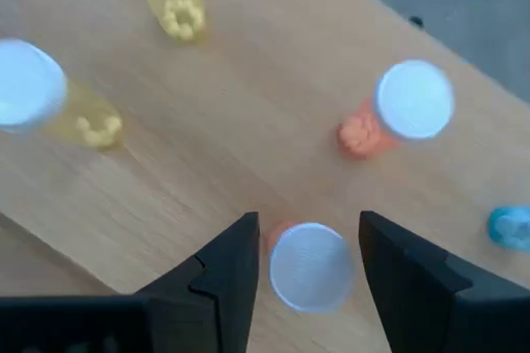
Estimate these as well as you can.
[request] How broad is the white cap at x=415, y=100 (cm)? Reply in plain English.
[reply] Roughly 2.7 centimeters.
